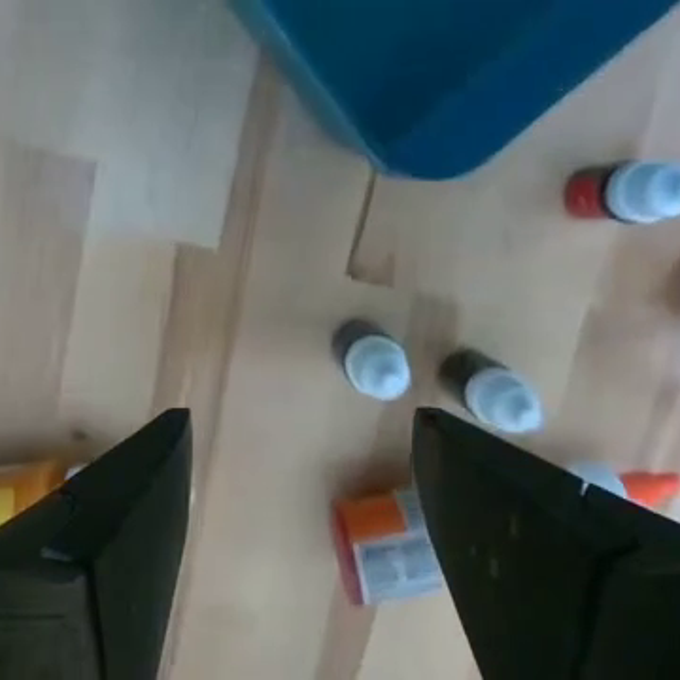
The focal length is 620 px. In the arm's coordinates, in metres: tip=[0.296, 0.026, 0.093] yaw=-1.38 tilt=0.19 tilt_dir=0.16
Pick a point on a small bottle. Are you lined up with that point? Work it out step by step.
Small bottle: pixel (641, 191)
Going straight down, the gripper lands at: (286, 341)
Offset right in the image ≈ 0.097 m
Offset up in the image ≈ 0.049 m
Image right, in the arm's axes = (cos(yaw), sin(yaw)) = (cos(-1.38), sin(-1.38)) = (0.190, -0.982)
Image up, in the arm's axes = (-sin(yaw), cos(yaw)) = (0.982, 0.190)
Move = offset right × image right + offset up × image up = 0.097 × (0.190, -0.982) + 0.049 × (0.982, 0.190) = (0.067, -0.086) m
Target = tip + move = (0.296, 0.026) + (0.067, -0.086) = (0.363, -0.060) m
Length of the move = √(0.067² + (-0.086)²) = 0.109 m
Lined up (within 0.02 m)? 0.109 ≥ 0.02, so no
